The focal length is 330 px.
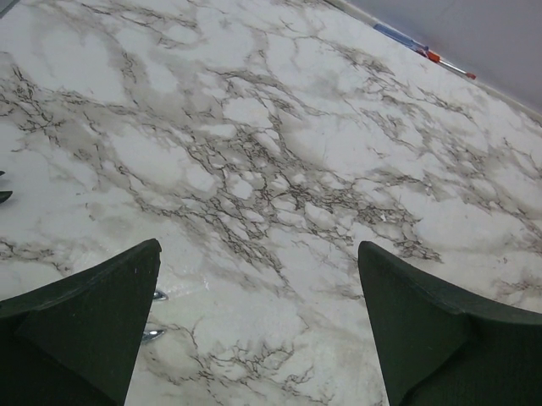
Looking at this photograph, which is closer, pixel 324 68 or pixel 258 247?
pixel 258 247

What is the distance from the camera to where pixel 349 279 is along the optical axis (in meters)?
0.353

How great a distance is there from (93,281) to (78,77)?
323mm

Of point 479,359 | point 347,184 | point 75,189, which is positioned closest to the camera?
point 479,359

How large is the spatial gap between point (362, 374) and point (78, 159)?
34.3 centimetres

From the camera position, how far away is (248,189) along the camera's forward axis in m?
0.353

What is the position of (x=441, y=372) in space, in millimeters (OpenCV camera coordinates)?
(39, 39, 77)

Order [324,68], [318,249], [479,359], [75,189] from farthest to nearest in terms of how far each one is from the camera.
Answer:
[324,68]
[318,249]
[75,189]
[479,359]

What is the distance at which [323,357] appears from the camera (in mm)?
318

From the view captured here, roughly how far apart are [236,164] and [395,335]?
0.919ft

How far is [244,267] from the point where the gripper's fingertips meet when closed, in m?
0.181

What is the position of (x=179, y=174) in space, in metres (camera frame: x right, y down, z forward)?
(-0.096, -0.033, 0.336)

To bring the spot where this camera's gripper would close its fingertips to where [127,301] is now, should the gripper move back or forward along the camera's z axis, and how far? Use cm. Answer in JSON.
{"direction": "back", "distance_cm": 3.4}

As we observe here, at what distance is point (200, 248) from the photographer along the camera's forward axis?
1.041 feet

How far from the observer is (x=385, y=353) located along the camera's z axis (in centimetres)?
11.5

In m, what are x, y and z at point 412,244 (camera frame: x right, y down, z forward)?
(0.164, 0.045, 0.393)

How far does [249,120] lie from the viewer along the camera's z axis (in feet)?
1.256

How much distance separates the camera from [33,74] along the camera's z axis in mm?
325

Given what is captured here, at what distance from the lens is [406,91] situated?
482 millimetres

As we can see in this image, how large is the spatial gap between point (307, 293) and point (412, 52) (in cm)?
42.0

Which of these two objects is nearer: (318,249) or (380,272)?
(380,272)

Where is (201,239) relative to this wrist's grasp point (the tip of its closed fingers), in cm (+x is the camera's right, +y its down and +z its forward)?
(-6.3, 1.3, 17.1)

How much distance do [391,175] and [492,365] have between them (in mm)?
382

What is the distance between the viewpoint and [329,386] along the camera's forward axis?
1.018 feet

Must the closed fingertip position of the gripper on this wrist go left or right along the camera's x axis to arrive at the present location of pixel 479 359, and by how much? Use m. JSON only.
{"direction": "right", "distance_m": 0.046}

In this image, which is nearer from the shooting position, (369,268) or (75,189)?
(369,268)

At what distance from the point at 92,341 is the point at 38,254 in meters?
0.233
